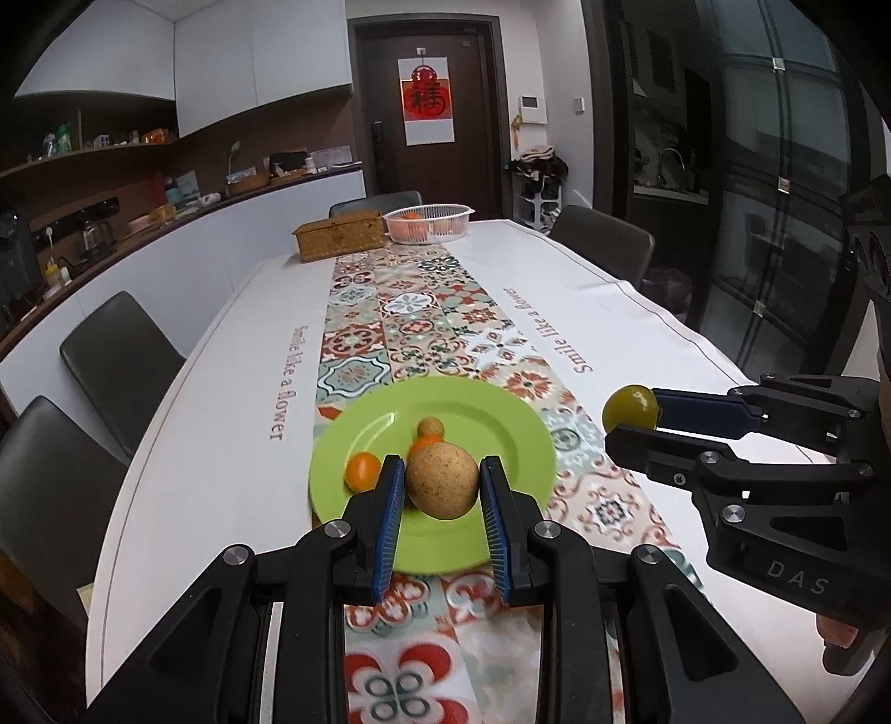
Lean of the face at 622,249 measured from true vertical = 25°
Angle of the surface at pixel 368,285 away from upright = 90°
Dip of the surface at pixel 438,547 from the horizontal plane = 19°
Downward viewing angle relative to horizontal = 35°
